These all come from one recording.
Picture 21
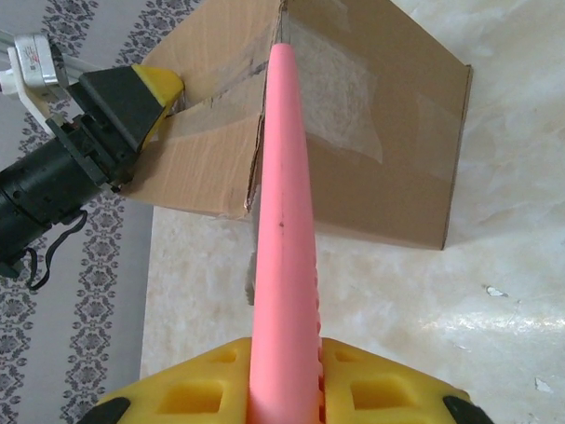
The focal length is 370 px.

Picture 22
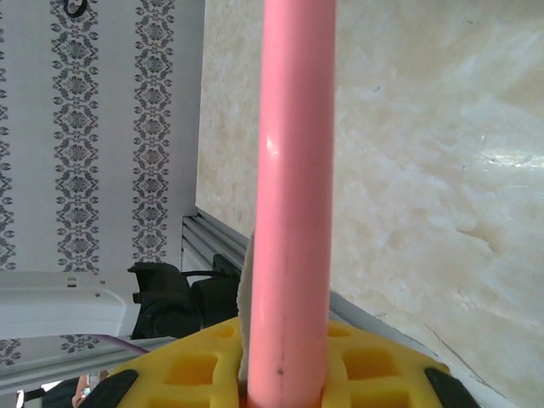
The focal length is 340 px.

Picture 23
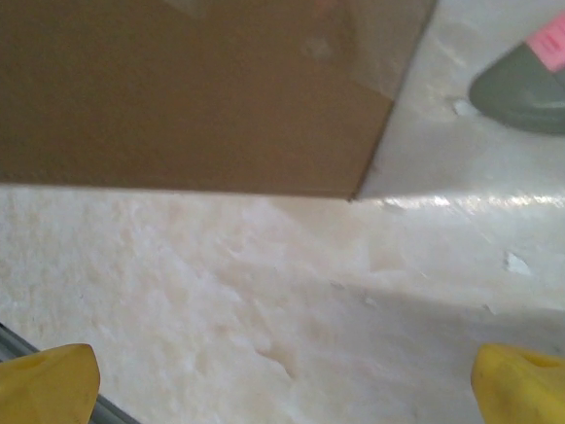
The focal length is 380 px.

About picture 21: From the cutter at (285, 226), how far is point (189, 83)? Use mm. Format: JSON {"answer_mm": 196}
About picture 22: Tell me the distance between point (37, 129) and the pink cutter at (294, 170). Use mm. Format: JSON {"answer_mm": 674}
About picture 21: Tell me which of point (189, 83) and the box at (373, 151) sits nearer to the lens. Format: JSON {"answer": "box at (373, 151)"}
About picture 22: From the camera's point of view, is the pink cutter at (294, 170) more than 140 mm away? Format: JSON {"answer": false}
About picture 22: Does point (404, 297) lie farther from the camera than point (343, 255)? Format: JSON {"answer": false}
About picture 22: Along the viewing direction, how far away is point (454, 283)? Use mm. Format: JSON {"answer_mm": 205}
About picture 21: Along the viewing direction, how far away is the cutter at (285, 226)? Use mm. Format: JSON {"answer_mm": 84}
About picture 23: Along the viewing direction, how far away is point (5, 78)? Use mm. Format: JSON {"answer_mm": 63}
